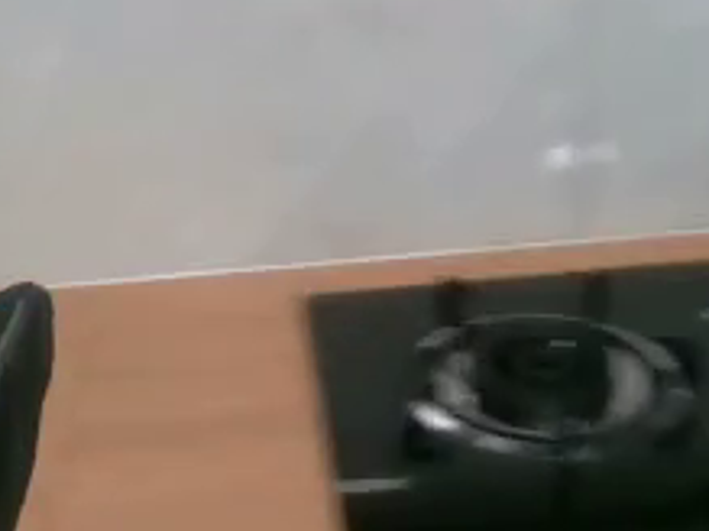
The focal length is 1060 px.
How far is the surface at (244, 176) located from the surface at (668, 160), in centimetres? A string stretched from the surface at (244, 176) to the surface at (668, 160) would measure 41.5 centimetres.
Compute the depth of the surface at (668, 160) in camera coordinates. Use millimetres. The estimated depth of the surface at (668, 160) from the camera is 1041 millimetres.
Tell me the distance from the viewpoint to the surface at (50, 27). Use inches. In camera coordinates, the surface at (50, 27) has a depth of 35.4 inches.
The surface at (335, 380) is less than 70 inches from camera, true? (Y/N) Y
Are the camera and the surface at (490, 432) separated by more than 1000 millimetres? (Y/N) N
